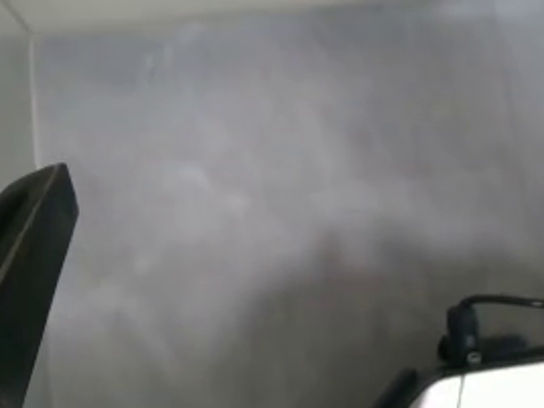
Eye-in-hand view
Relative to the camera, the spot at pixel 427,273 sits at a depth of 75 cm.
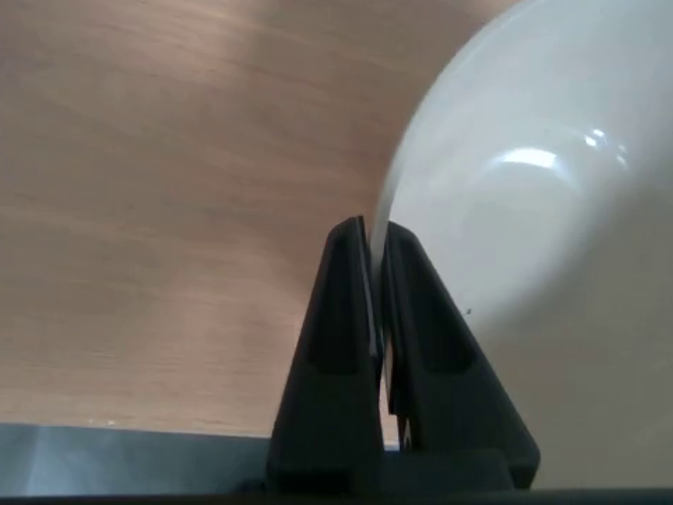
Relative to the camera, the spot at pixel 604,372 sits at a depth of 15 cm.
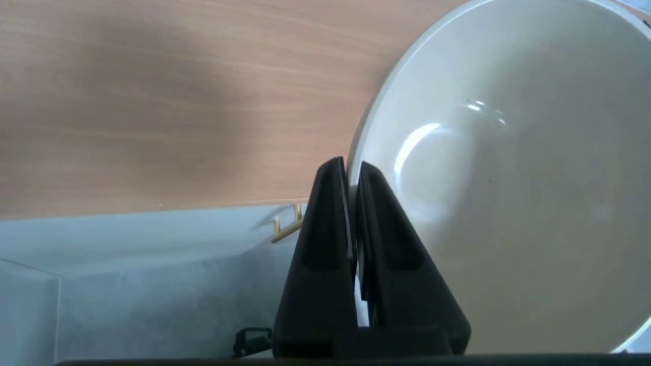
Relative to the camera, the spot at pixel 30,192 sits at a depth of 21 cm.
